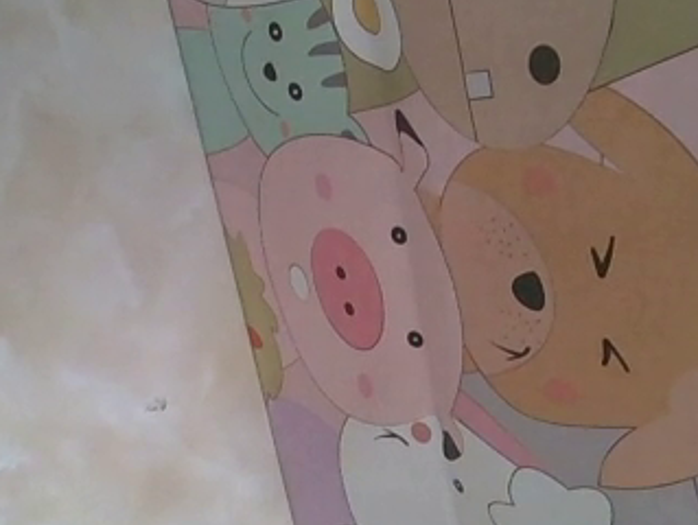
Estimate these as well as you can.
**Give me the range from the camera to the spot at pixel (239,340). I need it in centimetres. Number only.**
22.1

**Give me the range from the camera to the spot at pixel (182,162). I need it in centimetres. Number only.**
20.2

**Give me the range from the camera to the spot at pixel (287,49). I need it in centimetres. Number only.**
17.8

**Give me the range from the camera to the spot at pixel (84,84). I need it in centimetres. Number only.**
18.0

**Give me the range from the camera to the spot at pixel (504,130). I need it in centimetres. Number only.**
15.2

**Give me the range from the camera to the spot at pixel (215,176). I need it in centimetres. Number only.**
20.8

